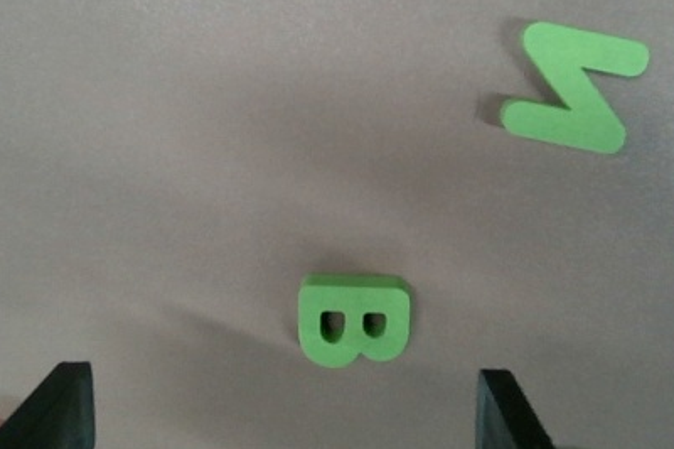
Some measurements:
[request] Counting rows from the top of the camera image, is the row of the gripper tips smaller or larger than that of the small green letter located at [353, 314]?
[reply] larger
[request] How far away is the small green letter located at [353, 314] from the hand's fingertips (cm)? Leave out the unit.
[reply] 3.0
